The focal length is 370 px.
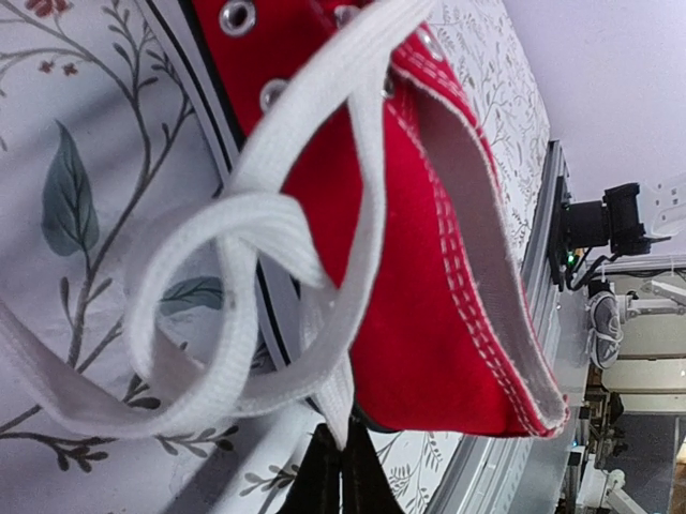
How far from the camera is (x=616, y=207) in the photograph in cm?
35.6

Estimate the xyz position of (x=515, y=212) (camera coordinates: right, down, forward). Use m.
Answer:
(0.151, -0.034, 0.291)

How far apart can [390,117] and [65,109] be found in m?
0.077

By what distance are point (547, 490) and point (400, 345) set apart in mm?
552

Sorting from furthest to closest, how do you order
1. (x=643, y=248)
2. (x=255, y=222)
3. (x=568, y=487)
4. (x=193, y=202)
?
(x=568, y=487), (x=643, y=248), (x=193, y=202), (x=255, y=222)

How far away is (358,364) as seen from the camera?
0.276 ft

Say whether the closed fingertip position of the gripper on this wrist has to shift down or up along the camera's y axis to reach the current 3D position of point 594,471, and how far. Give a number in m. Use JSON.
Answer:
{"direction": "down", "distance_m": 0.538}

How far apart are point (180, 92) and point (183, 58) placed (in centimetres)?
1.1

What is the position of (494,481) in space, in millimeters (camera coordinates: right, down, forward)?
(124, 184, 235)

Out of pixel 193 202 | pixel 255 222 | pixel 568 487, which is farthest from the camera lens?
pixel 568 487

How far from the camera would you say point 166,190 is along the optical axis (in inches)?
3.44

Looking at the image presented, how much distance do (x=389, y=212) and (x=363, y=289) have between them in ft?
0.051

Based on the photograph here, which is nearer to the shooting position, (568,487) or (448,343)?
(448,343)

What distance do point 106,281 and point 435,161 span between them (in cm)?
8.1

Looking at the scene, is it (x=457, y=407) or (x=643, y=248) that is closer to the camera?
(x=457, y=407)

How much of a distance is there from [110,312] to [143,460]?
3.9 centimetres

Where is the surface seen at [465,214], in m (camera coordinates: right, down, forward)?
(0.029, -0.009, 0.080)

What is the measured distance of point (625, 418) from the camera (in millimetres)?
2323

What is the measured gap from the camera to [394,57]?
66 mm

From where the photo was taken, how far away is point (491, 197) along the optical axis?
7.8 cm

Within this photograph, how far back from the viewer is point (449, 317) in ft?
0.237

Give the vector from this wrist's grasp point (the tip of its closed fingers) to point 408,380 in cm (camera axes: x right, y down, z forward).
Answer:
(1.6, -2.2, -1.2)

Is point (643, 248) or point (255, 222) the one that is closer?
point (255, 222)

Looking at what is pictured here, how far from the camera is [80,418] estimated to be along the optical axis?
63mm

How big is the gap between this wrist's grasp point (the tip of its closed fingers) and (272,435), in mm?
24

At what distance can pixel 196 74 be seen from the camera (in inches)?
3.07

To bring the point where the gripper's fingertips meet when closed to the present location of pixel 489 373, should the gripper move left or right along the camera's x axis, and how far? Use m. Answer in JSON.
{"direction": "right", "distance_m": 0.032}
